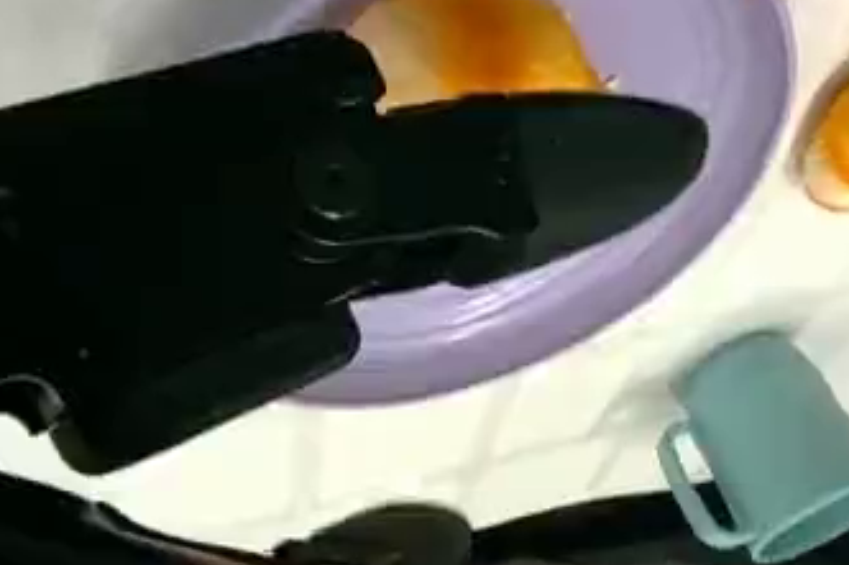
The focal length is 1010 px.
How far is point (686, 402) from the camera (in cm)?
51.2
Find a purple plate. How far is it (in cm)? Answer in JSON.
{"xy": [678, 14], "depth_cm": 27.8}
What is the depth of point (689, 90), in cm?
30.6
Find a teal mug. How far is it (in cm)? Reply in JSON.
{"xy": [796, 471], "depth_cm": 46.0}
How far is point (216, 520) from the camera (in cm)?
41.8
